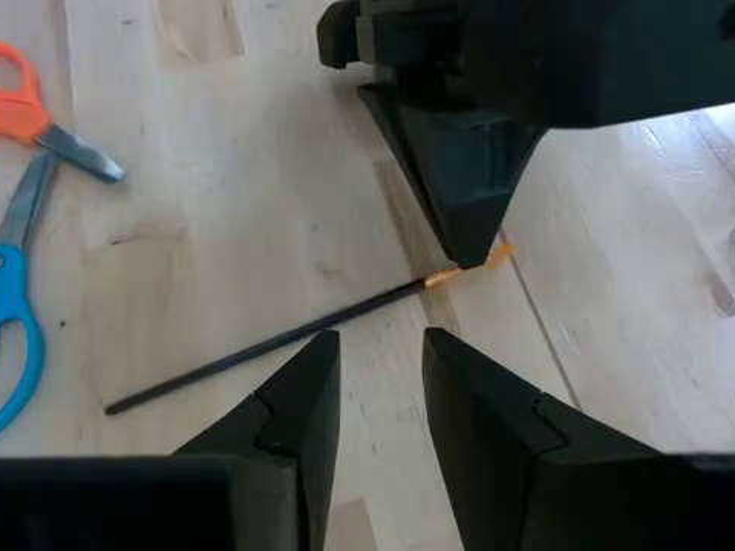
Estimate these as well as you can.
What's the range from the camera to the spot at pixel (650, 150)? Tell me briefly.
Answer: I'd estimate 248 millimetres.
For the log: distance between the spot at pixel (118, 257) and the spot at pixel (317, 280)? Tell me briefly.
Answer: Close to 85 millimetres.
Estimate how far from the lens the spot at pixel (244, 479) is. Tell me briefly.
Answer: Close to 38 millimetres.
